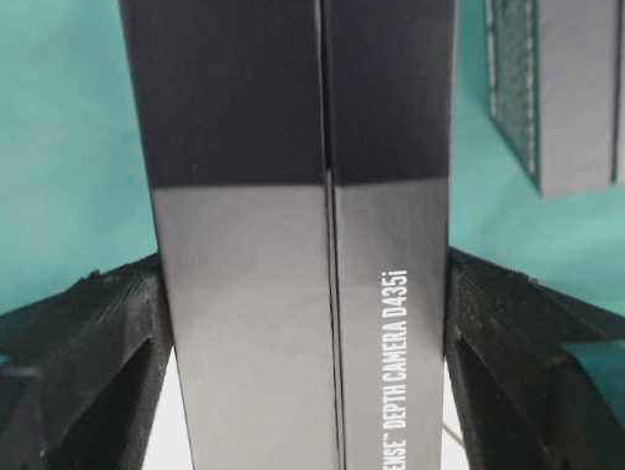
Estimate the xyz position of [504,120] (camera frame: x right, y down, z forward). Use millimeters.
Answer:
(98, -58, 405)

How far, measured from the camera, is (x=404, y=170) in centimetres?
14.3

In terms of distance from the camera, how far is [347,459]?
168 millimetres

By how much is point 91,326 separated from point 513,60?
29.7cm

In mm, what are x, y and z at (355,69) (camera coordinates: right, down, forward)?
(7, -28, 135)

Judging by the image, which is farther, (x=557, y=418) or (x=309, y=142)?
(x=309, y=142)

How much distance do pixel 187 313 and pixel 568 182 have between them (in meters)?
0.252

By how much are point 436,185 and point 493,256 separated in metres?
0.349

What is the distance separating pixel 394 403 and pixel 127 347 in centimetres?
5.7

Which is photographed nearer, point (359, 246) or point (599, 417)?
point (599, 417)

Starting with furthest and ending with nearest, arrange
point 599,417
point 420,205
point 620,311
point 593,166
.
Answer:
point 620,311 → point 593,166 → point 420,205 → point 599,417

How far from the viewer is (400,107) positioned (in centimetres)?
13.8

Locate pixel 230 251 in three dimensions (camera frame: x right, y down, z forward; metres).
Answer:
(-0.015, 0.003, 0.148)

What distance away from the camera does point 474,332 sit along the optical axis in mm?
148

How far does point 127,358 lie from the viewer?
13.9cm

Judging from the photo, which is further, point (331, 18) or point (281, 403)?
point (281, 403)

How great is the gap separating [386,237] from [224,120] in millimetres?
37

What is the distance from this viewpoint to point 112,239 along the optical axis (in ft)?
1.497

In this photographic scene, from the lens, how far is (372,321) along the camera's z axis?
15.5 centimetres

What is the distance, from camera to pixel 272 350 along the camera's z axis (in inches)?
6.17

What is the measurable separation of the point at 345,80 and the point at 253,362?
0.059 metres

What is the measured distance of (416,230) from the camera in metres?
0.148

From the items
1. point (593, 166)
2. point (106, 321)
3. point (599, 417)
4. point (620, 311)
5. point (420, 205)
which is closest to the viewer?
point (599, 417)
